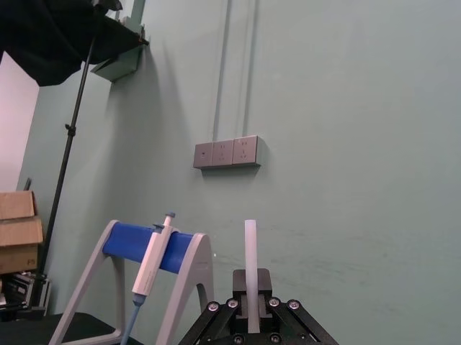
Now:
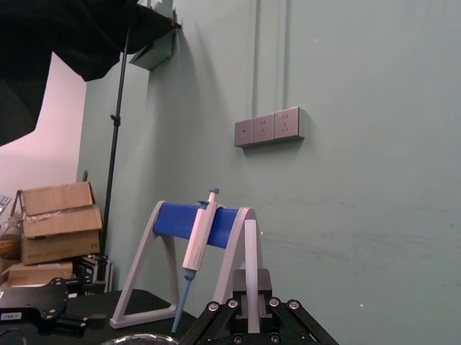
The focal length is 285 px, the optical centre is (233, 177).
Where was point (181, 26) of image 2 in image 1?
[148, 42]
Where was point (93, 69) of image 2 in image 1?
[50, 74]
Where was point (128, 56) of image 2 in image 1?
[90, 66]
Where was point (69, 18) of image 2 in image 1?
[28, 20]
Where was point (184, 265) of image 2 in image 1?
[133, 290]
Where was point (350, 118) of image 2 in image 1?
[303, 151]
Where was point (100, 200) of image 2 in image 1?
[43, 211]
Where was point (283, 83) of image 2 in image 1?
[244, 111]
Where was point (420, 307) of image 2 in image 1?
[356, 331]
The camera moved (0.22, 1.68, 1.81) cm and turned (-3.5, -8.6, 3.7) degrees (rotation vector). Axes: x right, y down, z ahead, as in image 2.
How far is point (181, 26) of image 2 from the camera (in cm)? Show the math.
Match in image 1: (148, 42)
Lens distortion: small
Without the rotation = (148, 42) rotated by (3.5, 8.6, -3.7) degrees = (182, 30)
Shift in y = 30 - 26 = 4 px, too small to triangulate
Depth by eye ≈ 142.3 cm
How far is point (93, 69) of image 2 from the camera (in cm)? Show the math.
Match in image 1: (50, 74)
Lens distortion: small
Without the rotation = (50, 74) rotated by (3.5, 8.6, -3.7) degrees = (96, 73)
Shift in y = 73 - 69 = 4 px, too small to triangulate
Depth by eye ≈ 122.6 cm
